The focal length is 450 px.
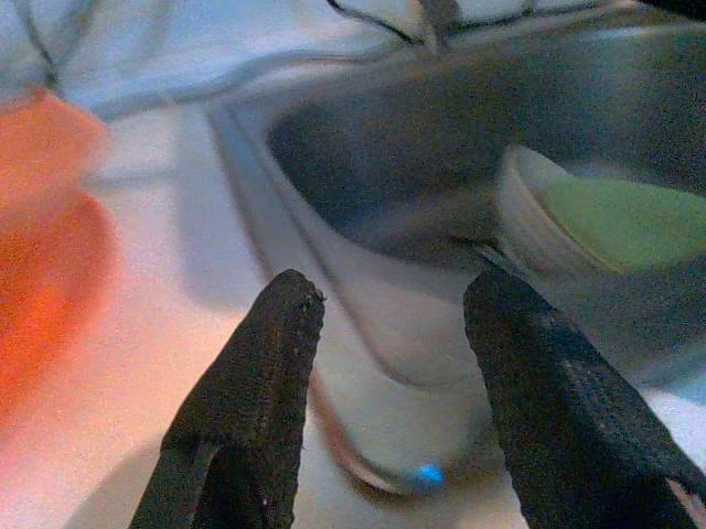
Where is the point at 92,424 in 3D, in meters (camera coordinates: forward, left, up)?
(0.131, 0.079, -0.047)

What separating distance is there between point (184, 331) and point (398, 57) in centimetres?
41.7

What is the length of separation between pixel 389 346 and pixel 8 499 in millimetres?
108

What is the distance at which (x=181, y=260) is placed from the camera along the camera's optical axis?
19.9 cm

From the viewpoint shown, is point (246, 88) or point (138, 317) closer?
point (138, 317)

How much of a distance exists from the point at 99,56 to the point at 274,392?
477mm

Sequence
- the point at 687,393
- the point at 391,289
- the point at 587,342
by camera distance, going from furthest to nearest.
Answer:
the point at 391,289 > the point at 687,393 > the point at 587,342

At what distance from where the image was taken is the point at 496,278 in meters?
0.10

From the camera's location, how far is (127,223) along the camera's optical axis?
23.6 cm

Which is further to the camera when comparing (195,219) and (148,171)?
(148,171)

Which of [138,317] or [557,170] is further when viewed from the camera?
[557,170]

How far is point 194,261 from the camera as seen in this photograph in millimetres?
197

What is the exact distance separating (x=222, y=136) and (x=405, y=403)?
276 mm

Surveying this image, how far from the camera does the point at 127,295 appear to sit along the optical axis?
0.18 metres

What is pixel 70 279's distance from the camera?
196 mm

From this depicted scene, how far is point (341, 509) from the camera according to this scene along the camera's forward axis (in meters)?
0.10

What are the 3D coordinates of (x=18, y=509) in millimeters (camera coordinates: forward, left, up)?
(112, 86, -61)

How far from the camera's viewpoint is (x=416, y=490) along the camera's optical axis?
0.329 feet

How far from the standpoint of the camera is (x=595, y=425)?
59mm

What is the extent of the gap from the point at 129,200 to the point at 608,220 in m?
0.40

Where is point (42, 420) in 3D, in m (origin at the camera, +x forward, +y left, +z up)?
(0.134, 0.096, -0.047)

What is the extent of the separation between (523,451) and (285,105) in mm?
375

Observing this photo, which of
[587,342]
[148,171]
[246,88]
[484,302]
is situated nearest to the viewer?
[587,342]
